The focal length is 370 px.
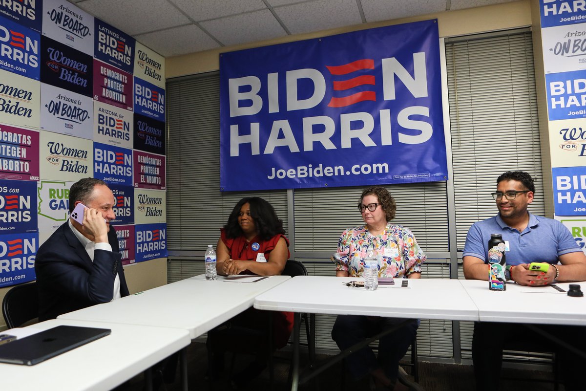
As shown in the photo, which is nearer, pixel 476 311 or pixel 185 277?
pixel 476 311

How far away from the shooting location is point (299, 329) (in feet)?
6.07

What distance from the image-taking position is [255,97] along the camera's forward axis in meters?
3.53

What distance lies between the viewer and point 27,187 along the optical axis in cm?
245

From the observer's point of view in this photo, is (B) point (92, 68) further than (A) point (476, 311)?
Yes

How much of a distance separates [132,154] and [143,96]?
623mm

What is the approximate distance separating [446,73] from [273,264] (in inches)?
84.7

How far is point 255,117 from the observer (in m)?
3.52

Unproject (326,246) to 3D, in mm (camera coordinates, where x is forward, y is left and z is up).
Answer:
(3357, -310, -461)

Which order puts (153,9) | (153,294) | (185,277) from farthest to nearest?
(185,277)
(153,9)
(153,294)

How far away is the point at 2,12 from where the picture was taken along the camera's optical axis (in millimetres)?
2328

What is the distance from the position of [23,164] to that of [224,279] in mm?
1552

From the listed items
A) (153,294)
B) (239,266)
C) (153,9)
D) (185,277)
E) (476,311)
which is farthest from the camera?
(185,277)

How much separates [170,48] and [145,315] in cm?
302

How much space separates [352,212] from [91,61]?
254cm

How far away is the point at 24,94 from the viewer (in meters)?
2.46

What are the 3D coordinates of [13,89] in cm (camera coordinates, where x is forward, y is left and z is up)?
(239, 181, 69)

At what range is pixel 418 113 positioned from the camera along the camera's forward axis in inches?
121

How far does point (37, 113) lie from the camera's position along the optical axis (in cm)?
255

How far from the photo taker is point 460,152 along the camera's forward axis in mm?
3080

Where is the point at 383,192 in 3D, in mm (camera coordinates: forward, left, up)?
(2605, -638, 19)

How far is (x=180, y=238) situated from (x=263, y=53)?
2.03 m

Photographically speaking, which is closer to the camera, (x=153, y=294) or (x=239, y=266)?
(x=153, y=294)
